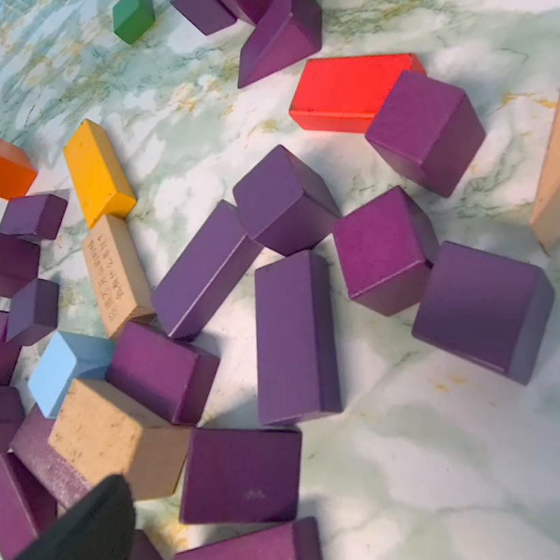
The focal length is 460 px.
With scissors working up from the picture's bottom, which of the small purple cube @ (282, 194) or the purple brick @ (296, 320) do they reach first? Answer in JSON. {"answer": "the purple brick"}
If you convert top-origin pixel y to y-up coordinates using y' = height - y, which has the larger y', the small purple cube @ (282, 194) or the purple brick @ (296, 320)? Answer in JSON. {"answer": "the small purple cube"}
